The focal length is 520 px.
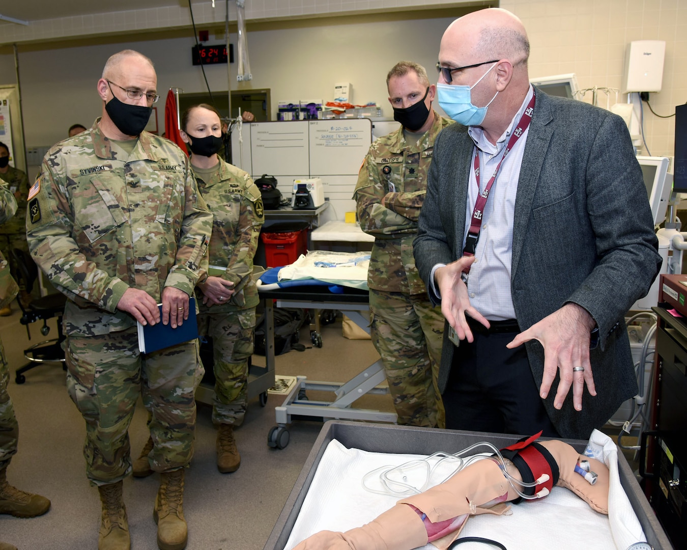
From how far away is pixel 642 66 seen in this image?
13.0ft

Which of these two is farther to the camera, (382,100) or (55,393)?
(382,100)

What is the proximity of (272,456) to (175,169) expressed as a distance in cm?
151

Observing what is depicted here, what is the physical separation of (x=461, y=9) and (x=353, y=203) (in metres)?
2.43

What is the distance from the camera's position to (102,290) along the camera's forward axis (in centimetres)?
174

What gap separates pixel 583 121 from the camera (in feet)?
3.76

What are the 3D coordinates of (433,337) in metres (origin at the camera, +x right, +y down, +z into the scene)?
(0.40, 0.28, 2.32)

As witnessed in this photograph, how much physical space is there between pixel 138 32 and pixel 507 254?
5.86 meters

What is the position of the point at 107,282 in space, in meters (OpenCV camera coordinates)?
(-0.80, 0.02, 1.76)

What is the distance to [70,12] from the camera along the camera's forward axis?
18.4 feet

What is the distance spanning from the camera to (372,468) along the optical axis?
3.46 ft

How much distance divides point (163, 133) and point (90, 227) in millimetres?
4881

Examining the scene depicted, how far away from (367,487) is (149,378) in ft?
4.11

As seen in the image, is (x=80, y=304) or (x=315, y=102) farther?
(x=315, y=102)

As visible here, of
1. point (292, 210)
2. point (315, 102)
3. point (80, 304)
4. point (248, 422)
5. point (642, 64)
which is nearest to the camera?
point (80, 304)

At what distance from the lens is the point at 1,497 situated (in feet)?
7.07

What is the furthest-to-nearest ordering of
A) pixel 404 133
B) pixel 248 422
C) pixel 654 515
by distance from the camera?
pixel 248 422
pixel 404 133
pixel 654 515

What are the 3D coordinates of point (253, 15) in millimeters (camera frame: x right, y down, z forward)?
(-876, -2533, 5086)

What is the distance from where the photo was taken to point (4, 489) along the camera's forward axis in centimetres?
217

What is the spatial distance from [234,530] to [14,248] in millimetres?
4010

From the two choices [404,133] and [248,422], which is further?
[248,422]

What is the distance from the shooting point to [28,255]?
13.5 feet

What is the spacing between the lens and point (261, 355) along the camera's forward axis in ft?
13.5
